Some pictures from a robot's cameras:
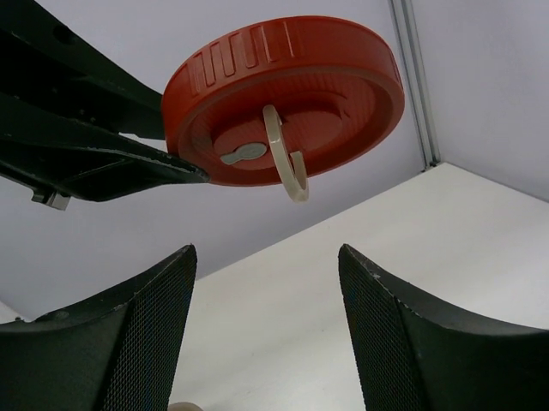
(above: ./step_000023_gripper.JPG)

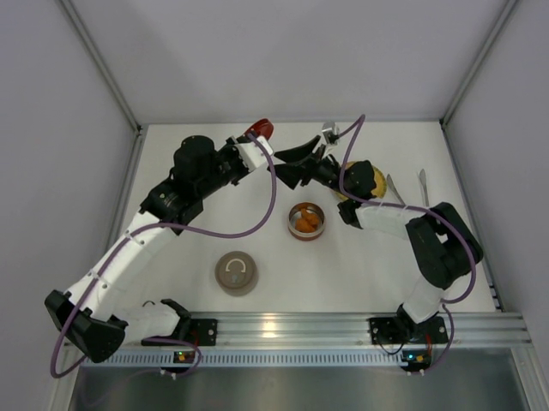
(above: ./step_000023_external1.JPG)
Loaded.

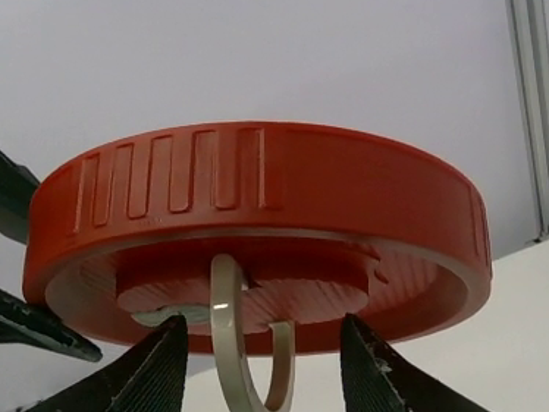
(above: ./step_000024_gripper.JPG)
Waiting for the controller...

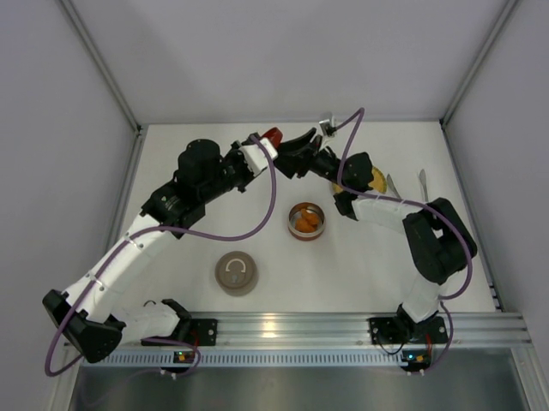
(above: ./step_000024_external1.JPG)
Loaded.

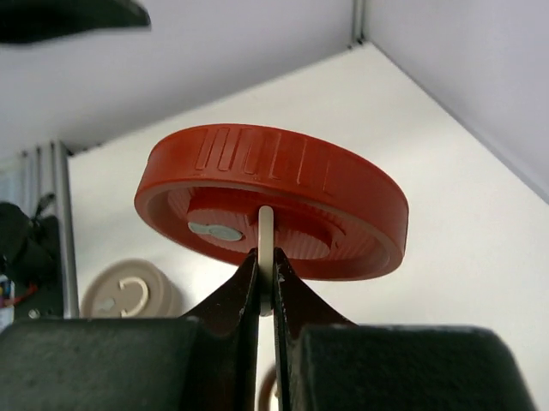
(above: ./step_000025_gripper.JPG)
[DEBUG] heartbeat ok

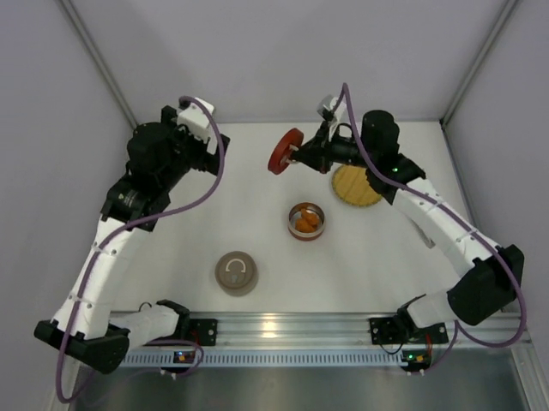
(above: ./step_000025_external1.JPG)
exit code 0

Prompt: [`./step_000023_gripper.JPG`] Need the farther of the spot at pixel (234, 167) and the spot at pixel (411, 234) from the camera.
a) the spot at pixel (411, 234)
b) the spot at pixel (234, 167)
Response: a

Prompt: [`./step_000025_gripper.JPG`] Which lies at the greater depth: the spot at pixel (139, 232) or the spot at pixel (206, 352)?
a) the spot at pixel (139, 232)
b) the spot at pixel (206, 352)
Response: a

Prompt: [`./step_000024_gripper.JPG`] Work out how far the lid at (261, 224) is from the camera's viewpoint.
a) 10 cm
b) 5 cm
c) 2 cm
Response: a

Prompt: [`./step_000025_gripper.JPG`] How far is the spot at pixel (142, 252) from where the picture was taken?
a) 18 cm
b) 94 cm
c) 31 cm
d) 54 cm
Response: d

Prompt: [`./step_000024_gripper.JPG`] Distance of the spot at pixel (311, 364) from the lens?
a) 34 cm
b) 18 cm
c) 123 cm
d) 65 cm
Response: d

